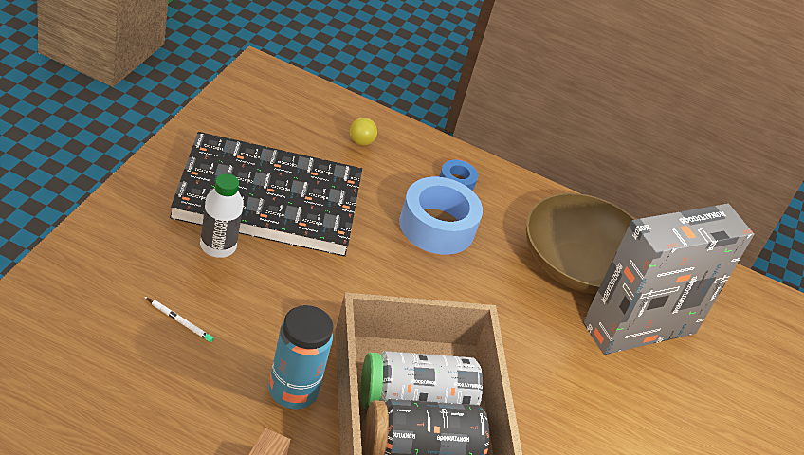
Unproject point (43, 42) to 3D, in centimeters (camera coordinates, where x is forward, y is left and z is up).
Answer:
(300.3, 93.2, 48.1)

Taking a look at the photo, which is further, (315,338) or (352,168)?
(352,168)

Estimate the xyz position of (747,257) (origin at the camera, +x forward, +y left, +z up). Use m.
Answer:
(2.720, -0.813, -0.070)

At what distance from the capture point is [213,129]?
1.759m

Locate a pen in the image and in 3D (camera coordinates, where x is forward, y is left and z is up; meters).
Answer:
[180, 319], at (1.471, 0.282, -0.118)

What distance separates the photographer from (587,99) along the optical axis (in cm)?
264.4

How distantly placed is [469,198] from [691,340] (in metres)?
0.377

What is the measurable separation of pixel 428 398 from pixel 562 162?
1.466 metres

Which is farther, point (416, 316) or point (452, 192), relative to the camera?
point (452, 192)

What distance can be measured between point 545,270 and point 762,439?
36.8 cm

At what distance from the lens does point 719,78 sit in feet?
8.144

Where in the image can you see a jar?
(301,356)

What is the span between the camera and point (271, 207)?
1632mm

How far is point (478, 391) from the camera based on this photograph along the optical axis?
1.410 metres

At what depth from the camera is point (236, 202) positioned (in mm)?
1520

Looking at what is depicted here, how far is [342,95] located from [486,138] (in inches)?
38.80

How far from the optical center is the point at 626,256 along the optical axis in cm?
151.2

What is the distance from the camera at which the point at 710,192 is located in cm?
265.8
